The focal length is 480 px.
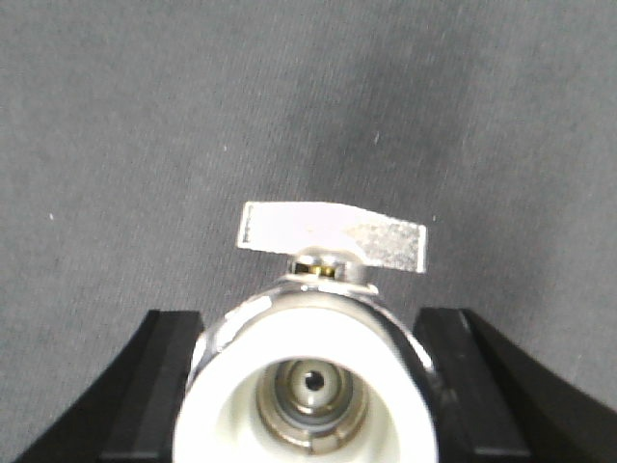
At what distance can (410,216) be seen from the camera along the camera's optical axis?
9.79 inches

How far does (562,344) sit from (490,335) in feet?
0.556

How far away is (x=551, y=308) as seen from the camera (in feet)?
0.803

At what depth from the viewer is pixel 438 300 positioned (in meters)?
0.246

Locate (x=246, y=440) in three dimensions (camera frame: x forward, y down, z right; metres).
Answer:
(0.111, 0.052, -0.014)

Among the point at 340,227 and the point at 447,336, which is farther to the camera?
the point at 340,227

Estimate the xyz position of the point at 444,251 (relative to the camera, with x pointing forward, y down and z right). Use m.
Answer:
(0.247, 0.018, 0.071)

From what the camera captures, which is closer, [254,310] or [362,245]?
[254,310]

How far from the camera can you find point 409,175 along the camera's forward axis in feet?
0.819

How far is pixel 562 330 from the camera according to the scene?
9.60 inches

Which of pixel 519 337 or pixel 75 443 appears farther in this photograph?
pixel 519 337

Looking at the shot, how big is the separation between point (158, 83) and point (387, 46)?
12.3 cm

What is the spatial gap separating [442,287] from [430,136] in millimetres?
79

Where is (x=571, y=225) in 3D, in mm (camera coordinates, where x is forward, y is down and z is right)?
(247, 5, 135)

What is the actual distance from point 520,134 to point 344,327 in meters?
0.199

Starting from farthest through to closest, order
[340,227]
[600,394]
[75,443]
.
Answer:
[600,394], [340,227], [75,443]

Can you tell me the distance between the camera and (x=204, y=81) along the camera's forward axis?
0.835 feet

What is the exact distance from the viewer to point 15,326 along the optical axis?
0.820 feet

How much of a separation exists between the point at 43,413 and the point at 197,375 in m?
0.203

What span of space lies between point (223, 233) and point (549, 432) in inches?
7.67

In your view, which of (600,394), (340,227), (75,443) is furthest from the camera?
(600,394)

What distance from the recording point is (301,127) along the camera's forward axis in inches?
9.93

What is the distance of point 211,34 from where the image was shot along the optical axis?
0.840 feet
